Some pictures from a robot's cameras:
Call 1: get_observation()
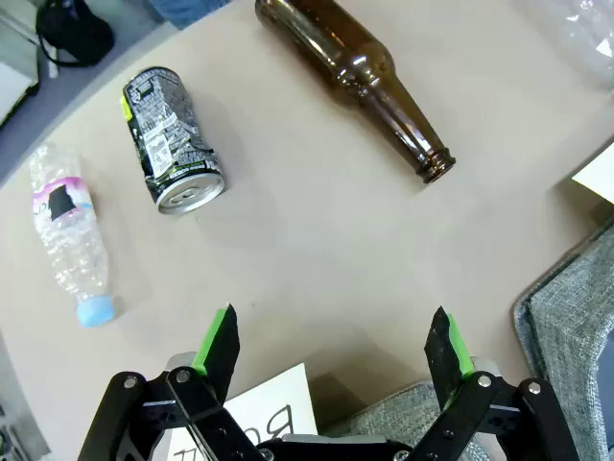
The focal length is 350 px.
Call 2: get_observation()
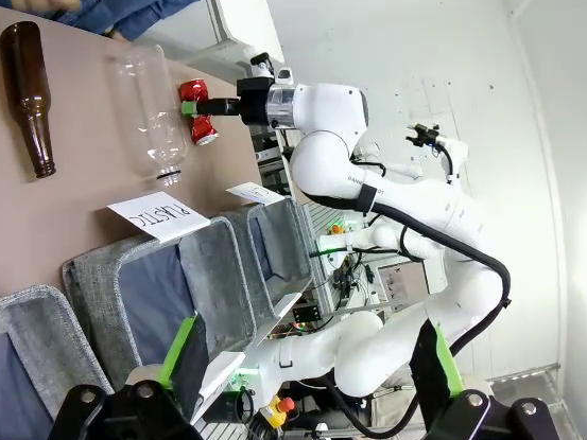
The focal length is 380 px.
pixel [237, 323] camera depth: 66.6 cm
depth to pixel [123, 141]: 53.6 cm
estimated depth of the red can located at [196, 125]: 71.3 cm
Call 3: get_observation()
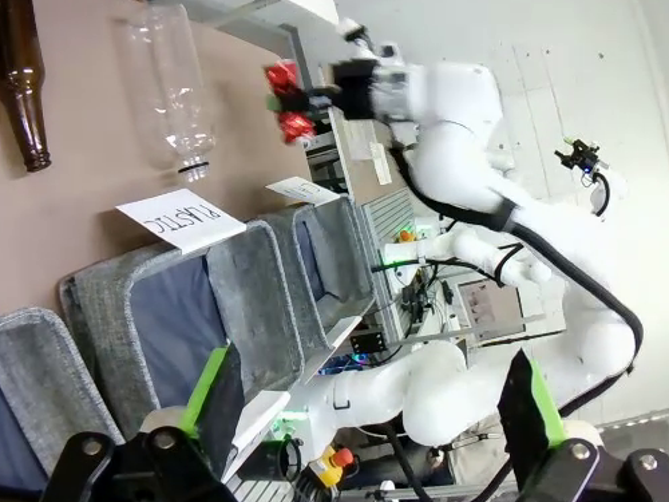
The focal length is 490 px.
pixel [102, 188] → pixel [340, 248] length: 52.6 cm
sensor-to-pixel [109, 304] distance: 37.8 cm
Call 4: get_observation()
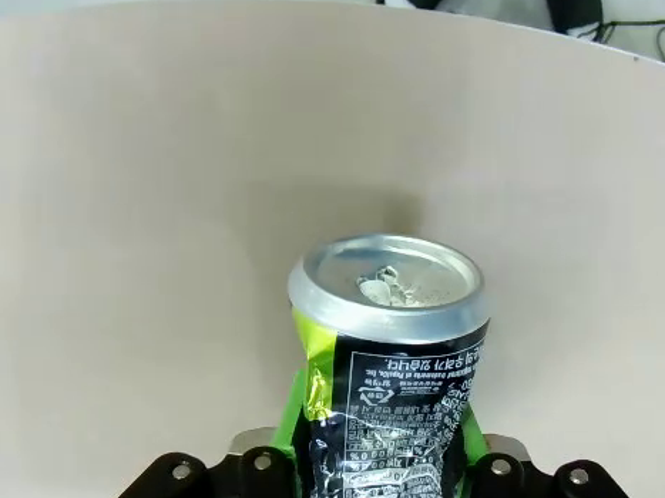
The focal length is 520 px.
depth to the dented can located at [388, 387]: 10.8 cm
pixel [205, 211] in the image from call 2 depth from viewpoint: 73.8 cm
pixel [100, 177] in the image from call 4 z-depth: 15.9 cm
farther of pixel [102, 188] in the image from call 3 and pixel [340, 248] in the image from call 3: pixel [340, 248] in the image from call 3
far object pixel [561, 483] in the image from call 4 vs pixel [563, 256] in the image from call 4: pixel [563, 256] in the image from call 4
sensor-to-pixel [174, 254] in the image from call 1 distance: 25.7 cm
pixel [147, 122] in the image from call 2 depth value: 59.1 cm
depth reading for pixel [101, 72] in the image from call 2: 49.8 cm
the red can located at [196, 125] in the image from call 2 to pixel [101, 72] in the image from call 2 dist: 24.0 cm
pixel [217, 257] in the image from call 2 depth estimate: 65.7 cm
